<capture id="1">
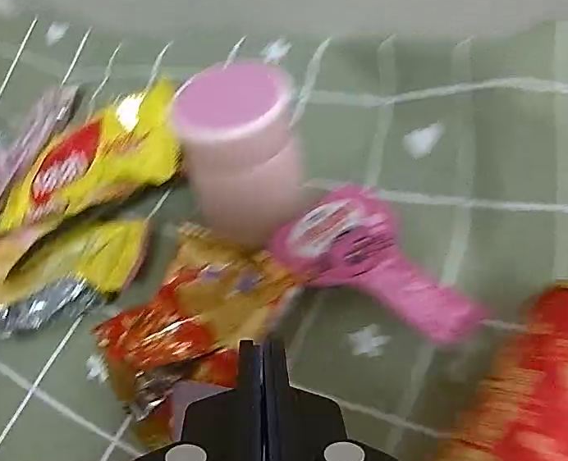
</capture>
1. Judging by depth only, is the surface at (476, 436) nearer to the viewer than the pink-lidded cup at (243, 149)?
Yes
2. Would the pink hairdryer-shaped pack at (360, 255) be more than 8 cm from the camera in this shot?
Yes
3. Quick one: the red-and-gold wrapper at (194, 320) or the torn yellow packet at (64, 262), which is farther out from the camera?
The torn yellow packet
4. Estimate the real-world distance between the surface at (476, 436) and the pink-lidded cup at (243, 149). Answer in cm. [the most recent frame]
12.8 cm
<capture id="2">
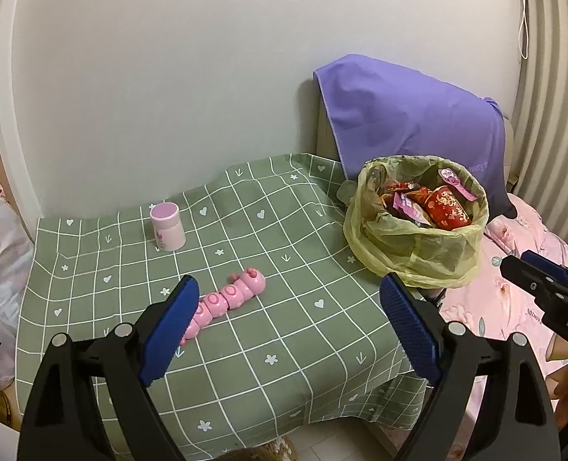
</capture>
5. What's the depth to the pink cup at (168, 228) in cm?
36.0 cm
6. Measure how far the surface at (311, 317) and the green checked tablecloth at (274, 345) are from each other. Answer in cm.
6.1 cm
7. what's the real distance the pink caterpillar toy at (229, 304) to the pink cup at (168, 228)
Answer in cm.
15.6 cm
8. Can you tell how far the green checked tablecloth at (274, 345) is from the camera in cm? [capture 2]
27.6 cm
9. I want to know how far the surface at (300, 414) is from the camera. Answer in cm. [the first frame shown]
9.3 cm
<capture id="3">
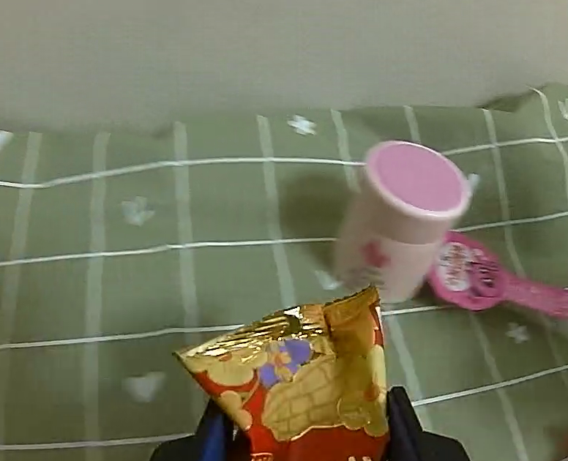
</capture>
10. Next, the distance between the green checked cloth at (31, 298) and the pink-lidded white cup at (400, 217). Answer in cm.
18.2 cm
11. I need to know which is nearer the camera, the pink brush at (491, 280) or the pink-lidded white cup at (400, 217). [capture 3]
The pink-lidded white cup
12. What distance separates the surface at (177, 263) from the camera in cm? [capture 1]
19.9 cm
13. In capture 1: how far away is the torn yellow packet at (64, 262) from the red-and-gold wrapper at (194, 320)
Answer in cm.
7.8 cm
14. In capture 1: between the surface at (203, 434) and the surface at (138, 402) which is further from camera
The surface at (138, 402)
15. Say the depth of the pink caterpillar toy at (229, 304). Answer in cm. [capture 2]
30.1 cm
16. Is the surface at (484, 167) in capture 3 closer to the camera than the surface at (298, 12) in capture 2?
Yes
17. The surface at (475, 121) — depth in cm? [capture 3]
26.6 cm
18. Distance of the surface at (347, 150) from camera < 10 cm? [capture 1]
No
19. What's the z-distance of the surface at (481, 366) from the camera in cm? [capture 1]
17.5 cm
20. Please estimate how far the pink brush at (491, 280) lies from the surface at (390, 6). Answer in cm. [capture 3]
16.6 cm
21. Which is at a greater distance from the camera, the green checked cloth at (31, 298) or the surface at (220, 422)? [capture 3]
The green checked cloth at (31, 298)
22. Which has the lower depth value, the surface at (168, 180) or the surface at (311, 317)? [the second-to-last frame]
The surface at (311, 317)
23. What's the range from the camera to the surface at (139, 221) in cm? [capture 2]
41.4 cm
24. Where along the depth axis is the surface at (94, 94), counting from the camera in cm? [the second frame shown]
27.9 cm
